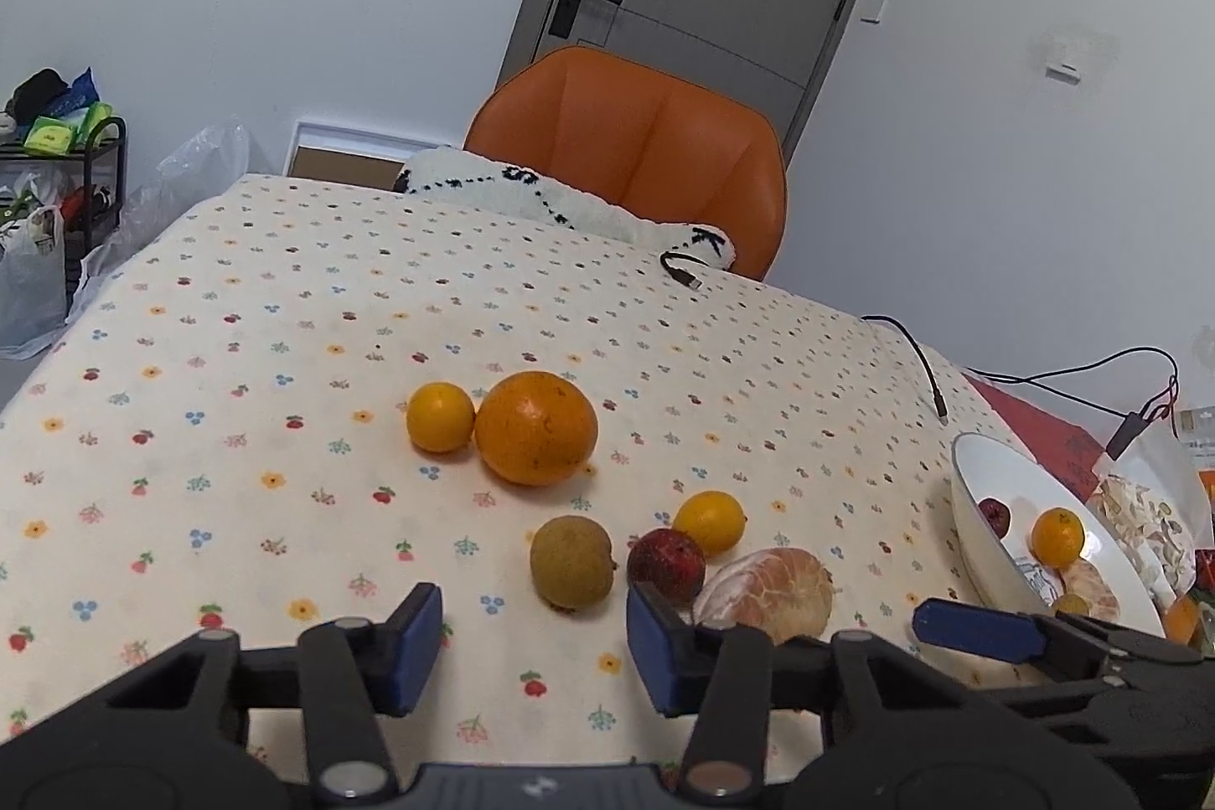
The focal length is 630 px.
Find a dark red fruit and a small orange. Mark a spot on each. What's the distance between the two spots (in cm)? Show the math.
Dark red fruit: pixel (668, 560), depth ≈ 19.3 cm
Small orange: pixel (440, 413), depth ≈ 21.6 cm
Offset across the image ≈ 8.9 cm
Depth offset = 21.6 − 19.3 = 2.3 cm
Total distance = √(offset across the image² + depth offset²) = √(8.9² + 2.3²) = 9.2 cm
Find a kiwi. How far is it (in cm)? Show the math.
Location: (570, 549)
Edge pixels: (564, 516), (579, 608)
Size in the image = √((579 − 564)² + (608 − 516)²) = 93 px
Physical size ≈ 2.8 cm
Depth = focal length × physical size / size in the image = 630 × 2.8 / 93 = 19.0 cm
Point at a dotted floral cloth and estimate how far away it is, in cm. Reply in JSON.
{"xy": [207, 458], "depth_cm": 18.8}
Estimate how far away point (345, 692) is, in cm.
7.9
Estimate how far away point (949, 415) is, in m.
0.459
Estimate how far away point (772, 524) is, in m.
0.254
